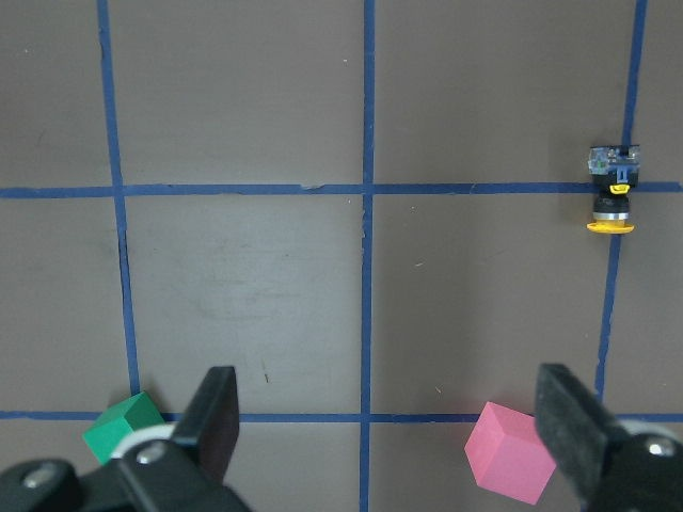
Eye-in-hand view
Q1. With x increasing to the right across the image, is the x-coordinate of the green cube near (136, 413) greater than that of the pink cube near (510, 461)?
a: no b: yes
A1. a: no

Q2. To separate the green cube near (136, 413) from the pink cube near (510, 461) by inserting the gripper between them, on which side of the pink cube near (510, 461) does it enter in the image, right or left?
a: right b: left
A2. b: left

